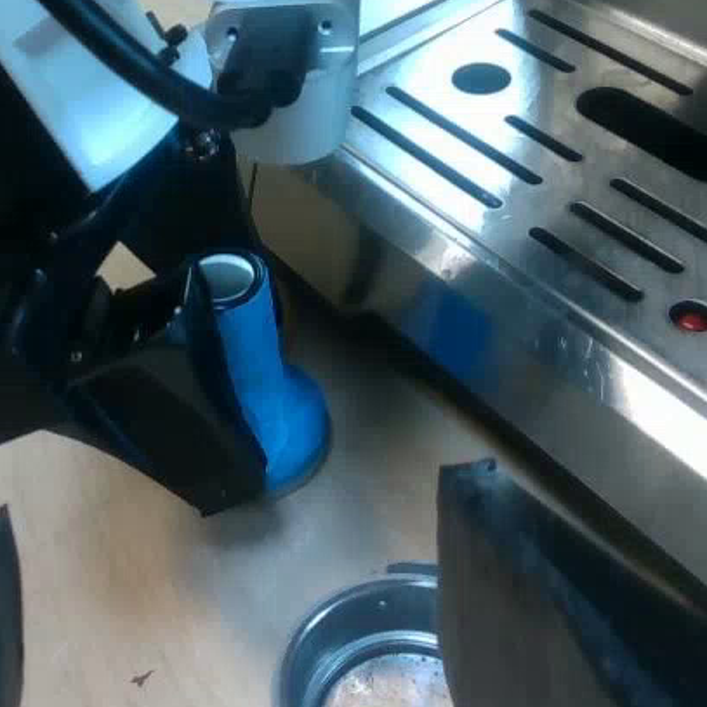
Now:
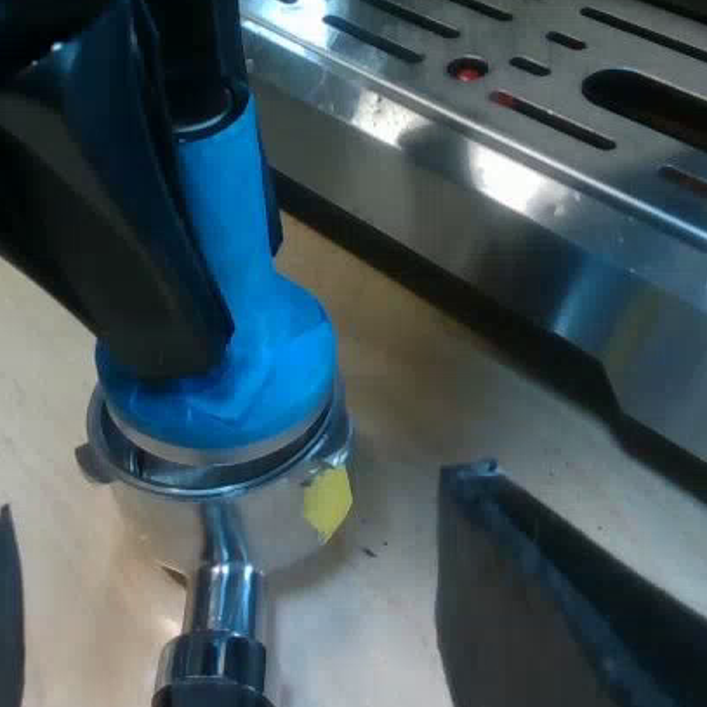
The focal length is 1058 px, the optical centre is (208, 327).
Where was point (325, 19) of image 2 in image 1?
[532, 233]
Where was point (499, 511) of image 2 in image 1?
on the gripper
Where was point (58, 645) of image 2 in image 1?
out of view
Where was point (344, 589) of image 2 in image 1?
out of view
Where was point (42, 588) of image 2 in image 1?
out of view
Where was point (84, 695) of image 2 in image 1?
out of view
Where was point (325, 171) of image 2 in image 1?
[522, 402]
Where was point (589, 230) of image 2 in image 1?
out of view
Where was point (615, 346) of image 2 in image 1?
out of view
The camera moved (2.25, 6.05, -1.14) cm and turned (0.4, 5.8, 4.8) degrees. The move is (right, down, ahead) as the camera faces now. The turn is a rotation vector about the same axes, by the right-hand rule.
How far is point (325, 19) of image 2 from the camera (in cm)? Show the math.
Same point in image 1: (532, 233)
Lens distortion: small
With the camera's turn undone = (532, 233) rotated by (-0.4, -5.8, -4.8) degrees = (410, 221)
Parallax in y = 221 − 19 = 202 px
Pixels from centre = 221 − 327 = -106 px
Depth = (focal length × move down − pixels from centre × move ahead) / parallax = (1058 × 6.05 − (-106) × (-1.14)) / 202 = (6400.9 − 120.84) / 202 = 6280.06 / 202 = 31.1 cm
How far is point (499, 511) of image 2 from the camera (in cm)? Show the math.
Same point in image 1: it moves with the camera, so can't triangulate
Depth by eye ≈ 10.7 cm
